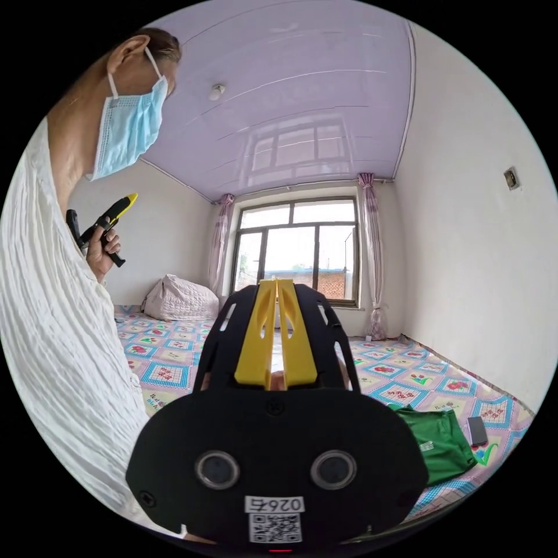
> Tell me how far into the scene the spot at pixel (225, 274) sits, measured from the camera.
About 331.8 centimetres from the camera.
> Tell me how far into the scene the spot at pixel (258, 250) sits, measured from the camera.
About 334.4 centimetres from the camera.
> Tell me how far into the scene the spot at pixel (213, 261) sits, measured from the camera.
About 323.2 centimetres from the camera.
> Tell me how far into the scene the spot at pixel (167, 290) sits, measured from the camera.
About 222.2 centimetres from the camera.
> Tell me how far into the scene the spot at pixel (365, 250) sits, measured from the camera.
About 236.5 centimetres from the camera.
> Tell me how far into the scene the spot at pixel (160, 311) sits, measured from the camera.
About 207.6 centimetres from the camera.
